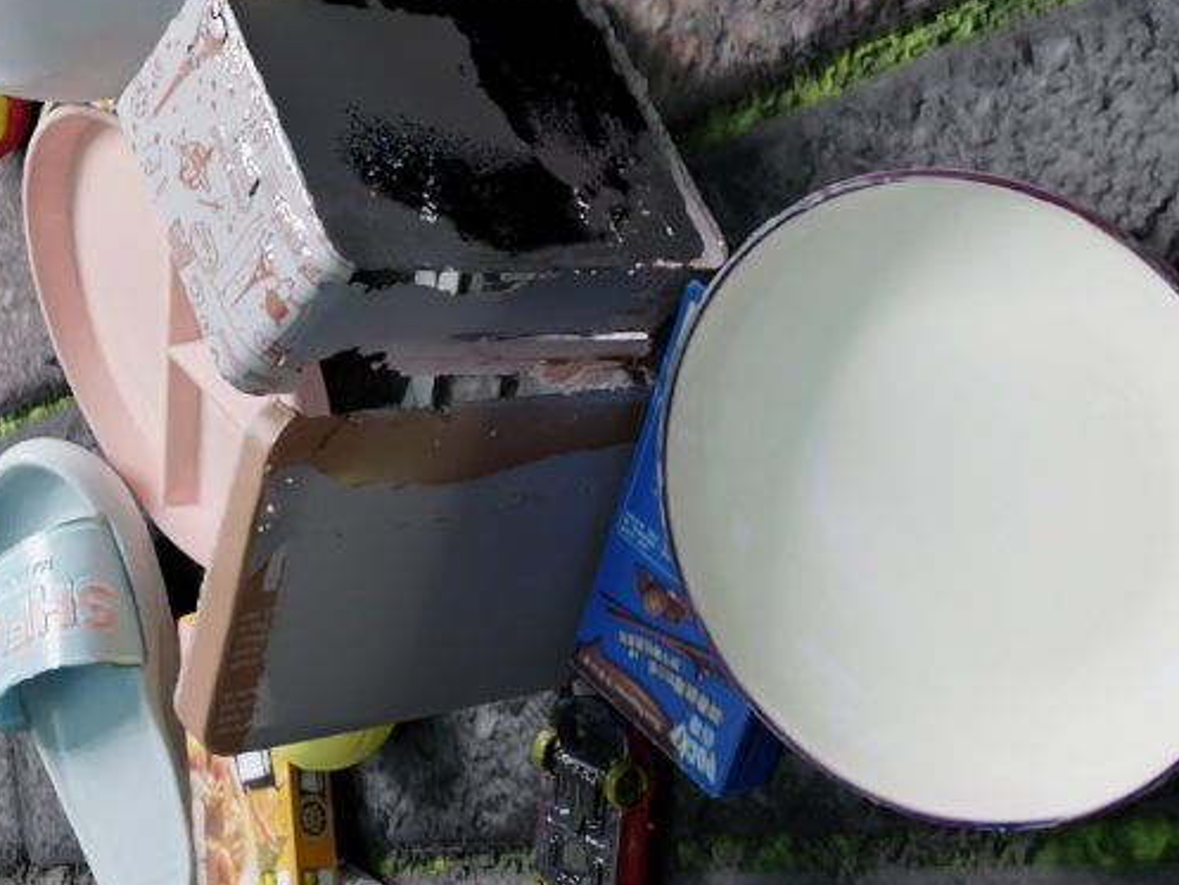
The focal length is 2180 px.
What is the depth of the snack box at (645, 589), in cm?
73.9
